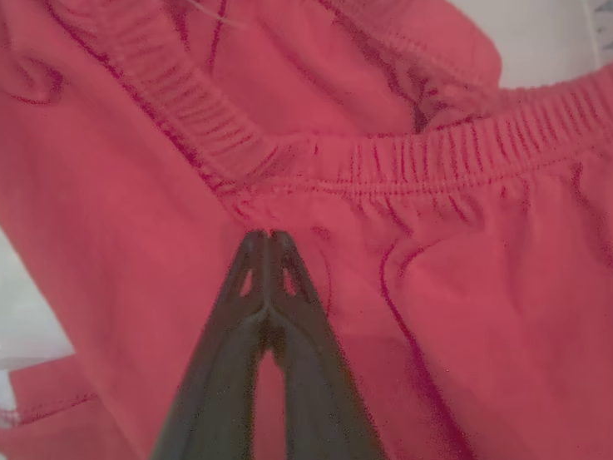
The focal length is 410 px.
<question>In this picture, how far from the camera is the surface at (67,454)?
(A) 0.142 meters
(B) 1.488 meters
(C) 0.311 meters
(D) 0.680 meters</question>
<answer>(A)</answer>
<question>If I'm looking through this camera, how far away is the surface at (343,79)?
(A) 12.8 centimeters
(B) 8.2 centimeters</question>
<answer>(A)</answer>
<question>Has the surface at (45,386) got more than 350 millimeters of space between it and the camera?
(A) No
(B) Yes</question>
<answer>(A)</answer>
